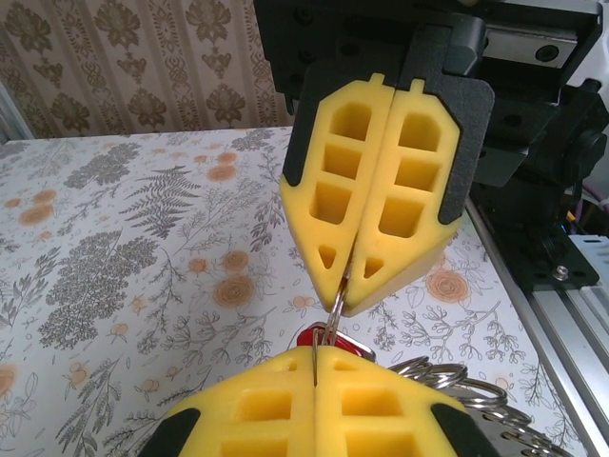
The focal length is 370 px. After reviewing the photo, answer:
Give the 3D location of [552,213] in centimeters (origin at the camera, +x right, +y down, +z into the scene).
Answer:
(24.6, -1.5, 36.9)

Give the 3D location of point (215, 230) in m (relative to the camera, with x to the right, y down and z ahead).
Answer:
(-0.106, 0.002, 0.427)

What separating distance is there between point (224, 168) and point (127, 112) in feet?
0.89

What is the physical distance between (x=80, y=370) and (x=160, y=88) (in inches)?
19.27

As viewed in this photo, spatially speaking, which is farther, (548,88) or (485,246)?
(485,246)

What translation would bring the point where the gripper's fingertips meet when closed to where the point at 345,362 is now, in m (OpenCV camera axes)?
(0.007, -0.005, -0.013)

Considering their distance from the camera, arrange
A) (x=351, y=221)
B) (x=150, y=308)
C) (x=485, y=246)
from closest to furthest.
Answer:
(x=351, y=221) → (x=150, y=308) → (x=485, y=246)

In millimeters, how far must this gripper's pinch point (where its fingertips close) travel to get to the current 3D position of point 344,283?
23

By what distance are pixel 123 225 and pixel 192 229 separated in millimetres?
89

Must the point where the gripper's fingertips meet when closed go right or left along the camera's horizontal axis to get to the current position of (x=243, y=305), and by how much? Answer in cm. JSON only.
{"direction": "left", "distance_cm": 6.2}

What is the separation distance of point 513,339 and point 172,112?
24.40 inches

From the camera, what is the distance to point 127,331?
0.33m

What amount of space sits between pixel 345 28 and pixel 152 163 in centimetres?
50.2

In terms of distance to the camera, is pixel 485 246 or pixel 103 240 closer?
pixel 485 246

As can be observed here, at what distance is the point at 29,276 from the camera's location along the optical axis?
38.6cm

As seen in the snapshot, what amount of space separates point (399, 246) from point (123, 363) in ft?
0.96

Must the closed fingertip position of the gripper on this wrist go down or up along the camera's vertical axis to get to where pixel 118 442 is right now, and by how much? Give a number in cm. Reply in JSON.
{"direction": "down", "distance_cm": 11.6}

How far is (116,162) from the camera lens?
0.56m

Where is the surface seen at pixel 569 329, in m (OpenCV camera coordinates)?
(0.220, 0.085, 0.308)

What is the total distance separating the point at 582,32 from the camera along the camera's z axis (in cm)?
10.5

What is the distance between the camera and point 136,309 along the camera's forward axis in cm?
34.6

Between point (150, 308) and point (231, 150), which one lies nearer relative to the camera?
point (150, 308)

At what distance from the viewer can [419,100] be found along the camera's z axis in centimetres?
10.0

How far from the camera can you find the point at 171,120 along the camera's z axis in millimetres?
668

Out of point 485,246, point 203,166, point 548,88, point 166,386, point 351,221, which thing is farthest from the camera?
point 203,166

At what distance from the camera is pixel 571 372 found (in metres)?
0.28

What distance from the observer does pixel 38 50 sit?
591 mm
